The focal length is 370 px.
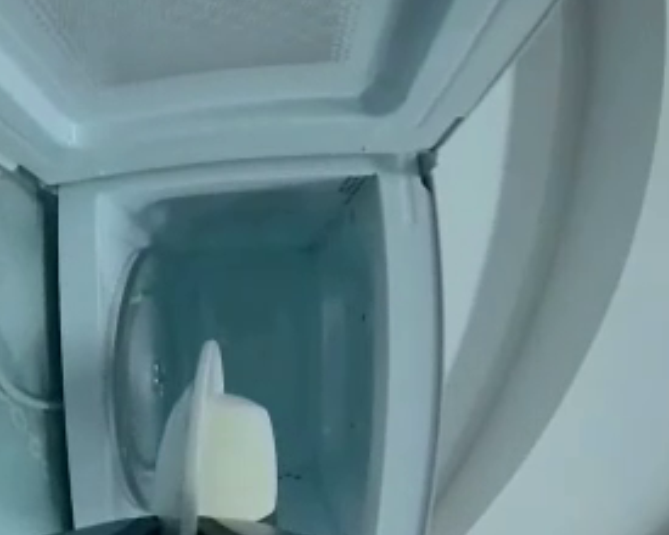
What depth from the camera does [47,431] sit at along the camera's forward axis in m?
0.174

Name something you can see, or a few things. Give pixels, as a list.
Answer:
- dish (193,446)
- food (239,458)

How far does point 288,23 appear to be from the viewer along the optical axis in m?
0.135

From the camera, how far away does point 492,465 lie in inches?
35.44

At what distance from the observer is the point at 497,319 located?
0.823 metres

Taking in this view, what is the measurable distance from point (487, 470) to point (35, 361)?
3.475ft

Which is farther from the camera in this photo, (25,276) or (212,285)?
(212,285)

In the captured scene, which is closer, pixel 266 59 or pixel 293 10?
pixel 293 10

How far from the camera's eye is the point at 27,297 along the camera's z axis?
0.171 meters

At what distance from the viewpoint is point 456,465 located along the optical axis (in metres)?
1.048

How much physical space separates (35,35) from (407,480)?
0.296 m

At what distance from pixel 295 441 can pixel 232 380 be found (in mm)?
118

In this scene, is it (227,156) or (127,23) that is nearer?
(127,23)

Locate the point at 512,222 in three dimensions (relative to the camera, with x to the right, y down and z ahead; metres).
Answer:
(0.330, -0.087, 0.728)

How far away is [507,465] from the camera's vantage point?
847mm

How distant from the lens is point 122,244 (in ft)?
0.788

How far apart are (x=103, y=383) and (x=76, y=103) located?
16.7 cm

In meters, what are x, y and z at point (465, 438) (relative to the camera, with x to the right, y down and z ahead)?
(0.384, 0.443, 0.994)
